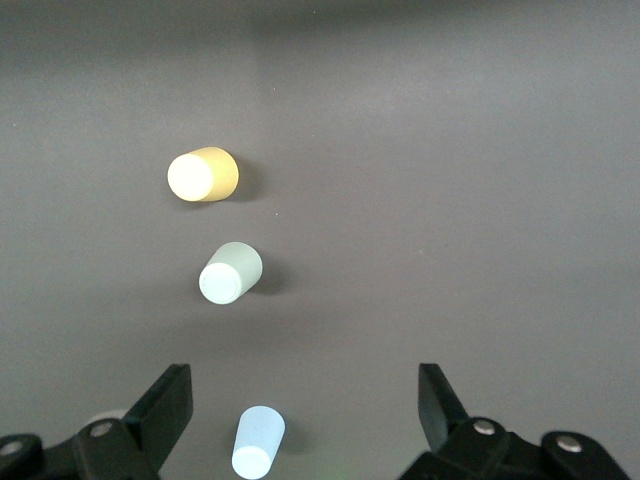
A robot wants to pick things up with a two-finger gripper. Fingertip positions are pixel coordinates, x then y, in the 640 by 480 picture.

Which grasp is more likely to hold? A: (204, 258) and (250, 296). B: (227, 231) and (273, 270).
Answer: A

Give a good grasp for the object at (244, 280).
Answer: [[206, 255], [253, 293]]

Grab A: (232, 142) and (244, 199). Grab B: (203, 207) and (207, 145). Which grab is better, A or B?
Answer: B

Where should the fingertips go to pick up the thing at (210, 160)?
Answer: [[195, 144], [208, 206]]

